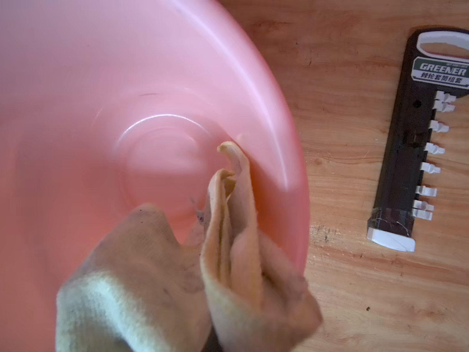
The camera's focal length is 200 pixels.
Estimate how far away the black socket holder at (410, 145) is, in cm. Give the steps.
Real span ≈ 28.1 cm
Edges: (401, 250), (454, 27)
Apparent span = √((454 - 401)² + (250 - 27)²) = 229 px
Depth = focal length · real span / apparent span = 200 · 28.1 / 229 = 24.5 cm
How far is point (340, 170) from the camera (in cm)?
28.0
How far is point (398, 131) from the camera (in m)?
0.261
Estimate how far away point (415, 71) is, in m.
0.262
